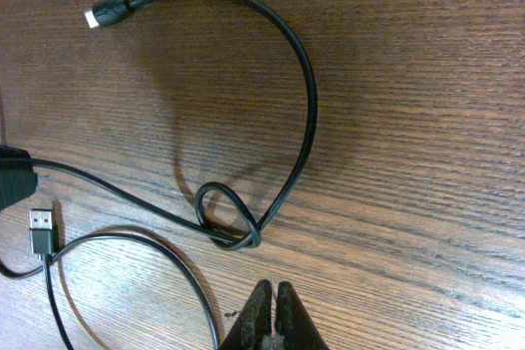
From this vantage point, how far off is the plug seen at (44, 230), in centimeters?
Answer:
20.7
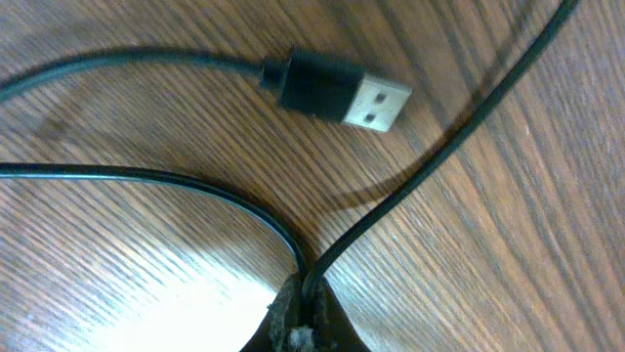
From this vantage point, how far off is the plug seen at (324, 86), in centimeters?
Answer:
7.6
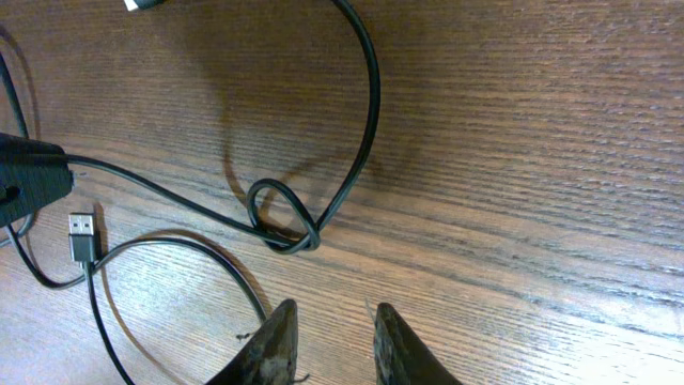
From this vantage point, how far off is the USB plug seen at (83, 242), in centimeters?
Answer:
20.3
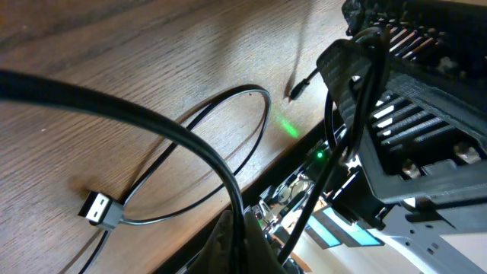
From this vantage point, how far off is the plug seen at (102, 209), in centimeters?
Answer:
12.2
